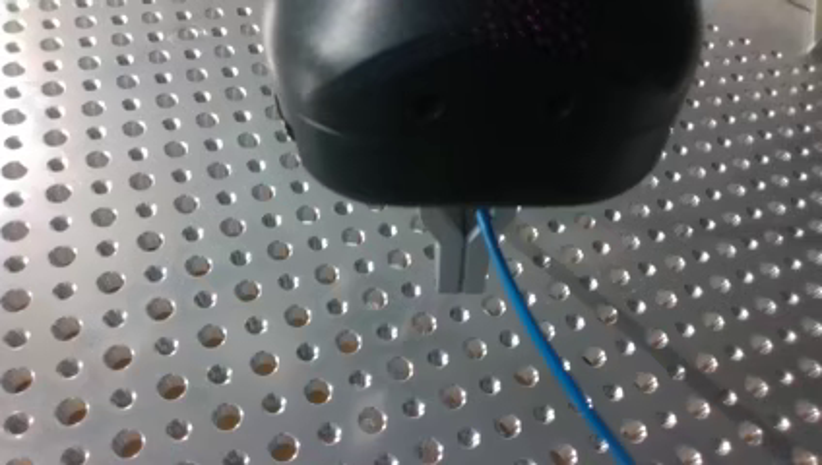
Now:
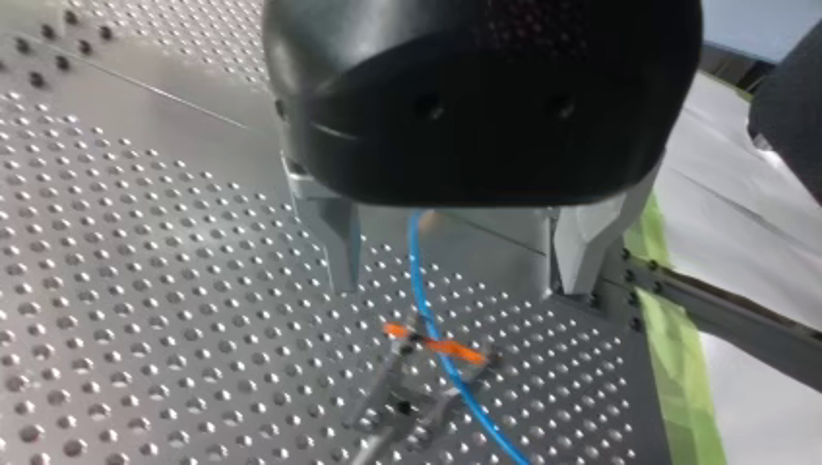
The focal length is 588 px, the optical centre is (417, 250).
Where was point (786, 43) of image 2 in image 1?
out of view
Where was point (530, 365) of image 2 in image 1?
[775, 113]
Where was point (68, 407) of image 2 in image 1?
[232, 59]
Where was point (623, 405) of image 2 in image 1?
out of view
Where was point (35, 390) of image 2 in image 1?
[202, 40]
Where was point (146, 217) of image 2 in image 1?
out of view
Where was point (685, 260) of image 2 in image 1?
out of view
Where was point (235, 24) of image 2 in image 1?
out of view
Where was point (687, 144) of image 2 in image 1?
out of view
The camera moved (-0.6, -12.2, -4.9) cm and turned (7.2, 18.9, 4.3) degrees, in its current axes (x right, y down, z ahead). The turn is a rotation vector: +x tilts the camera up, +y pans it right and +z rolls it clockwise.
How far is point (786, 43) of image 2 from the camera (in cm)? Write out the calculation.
Same point in image 1: out of view, so can't triangulate
Depth by eye ≈ 107.8 cm
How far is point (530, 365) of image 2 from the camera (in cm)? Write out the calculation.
Same point in image 1: (775, 113)
Lens distortion: small
Without the rotation = (775, 113) rotated by (-7.2, -18.9, -4.3) degrees = (535, 186)
Parallax in y = 186 - 365 = -179 px
Pixels from centre = 186 - 250 = -64 px
Depth = (focal length · move down - pixels from centre · move ahead) / parallax = (588 · (-12.2) - (-64) · (-4.9)) / (-179) = (-7173.6 - 313.6) / (-179) = -7487.2 / (-179) = 41.8 cm
